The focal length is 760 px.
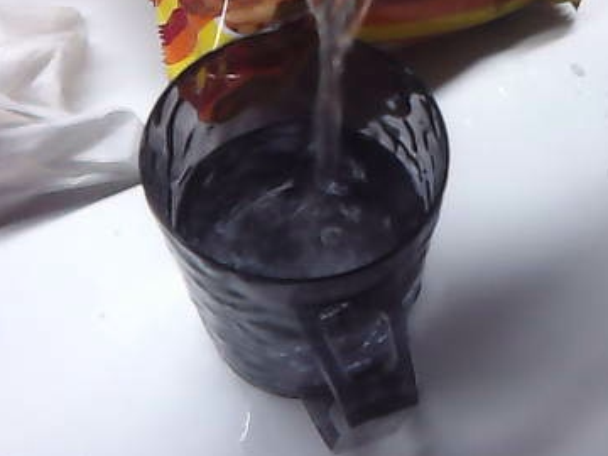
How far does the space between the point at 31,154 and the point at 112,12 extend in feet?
0.300

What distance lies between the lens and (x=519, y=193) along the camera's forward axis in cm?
29.4

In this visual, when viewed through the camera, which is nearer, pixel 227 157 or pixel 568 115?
pixel 227 157

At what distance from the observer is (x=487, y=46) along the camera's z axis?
1.084ft

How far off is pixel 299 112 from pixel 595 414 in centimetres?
14.2

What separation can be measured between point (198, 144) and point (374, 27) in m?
0.112

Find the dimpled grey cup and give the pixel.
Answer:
[296,230]

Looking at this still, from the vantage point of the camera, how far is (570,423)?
25.2 centimetres

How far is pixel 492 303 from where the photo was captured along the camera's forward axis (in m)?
0.273

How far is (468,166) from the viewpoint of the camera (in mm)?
301

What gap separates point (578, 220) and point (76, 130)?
0.625 feet

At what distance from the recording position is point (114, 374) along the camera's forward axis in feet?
0.876

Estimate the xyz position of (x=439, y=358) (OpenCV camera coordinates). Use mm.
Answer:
(47, 46, 264)

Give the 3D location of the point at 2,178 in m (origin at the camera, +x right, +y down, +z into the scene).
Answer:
(-0.104, -0.018, 0.285)

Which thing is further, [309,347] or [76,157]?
[76,157]

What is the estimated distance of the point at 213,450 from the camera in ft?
0.832

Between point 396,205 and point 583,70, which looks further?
point 583,70

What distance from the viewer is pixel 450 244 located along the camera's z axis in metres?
0.285
